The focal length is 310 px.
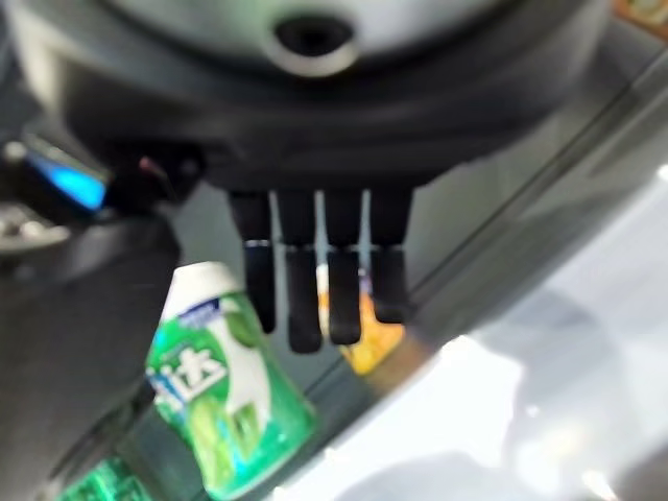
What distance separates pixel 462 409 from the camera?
0.244ft

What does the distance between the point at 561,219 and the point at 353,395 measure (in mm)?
95

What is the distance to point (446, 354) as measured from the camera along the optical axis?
75 millimetres

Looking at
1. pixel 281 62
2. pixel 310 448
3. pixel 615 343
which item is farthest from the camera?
pixel 310 448

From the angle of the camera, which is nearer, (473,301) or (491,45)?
(491,45)

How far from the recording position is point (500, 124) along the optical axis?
0.172 ft

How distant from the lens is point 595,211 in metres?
0.078

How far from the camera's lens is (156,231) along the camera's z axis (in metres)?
0.058

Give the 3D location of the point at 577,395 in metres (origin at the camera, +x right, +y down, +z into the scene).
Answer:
(0.052, 0.028, 0.067)

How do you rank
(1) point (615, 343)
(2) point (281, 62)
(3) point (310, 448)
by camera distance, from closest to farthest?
1. (2) point (281, 62)
2. (1) point (615, 343)
3. (3) point (310, 448)

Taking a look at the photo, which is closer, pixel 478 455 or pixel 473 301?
pixel 478 455

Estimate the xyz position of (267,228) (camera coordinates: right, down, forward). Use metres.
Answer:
(-0.025, -0.013, 0.122)

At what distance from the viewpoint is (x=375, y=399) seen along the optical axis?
8.4 centimetres

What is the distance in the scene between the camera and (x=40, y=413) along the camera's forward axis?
0.056 m

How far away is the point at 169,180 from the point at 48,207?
2.0 centimetres

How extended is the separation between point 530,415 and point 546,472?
0.50 inches

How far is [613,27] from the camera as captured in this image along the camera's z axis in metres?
0.240

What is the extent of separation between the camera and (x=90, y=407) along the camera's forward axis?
2.53 inches

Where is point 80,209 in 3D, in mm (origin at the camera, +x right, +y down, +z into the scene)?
(-45, -9, 56)

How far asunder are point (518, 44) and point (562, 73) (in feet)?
0.034

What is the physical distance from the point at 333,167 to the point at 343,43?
2.4cm

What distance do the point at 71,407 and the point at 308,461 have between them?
2.31 inches

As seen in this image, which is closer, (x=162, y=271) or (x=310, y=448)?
(x=162, y=271)
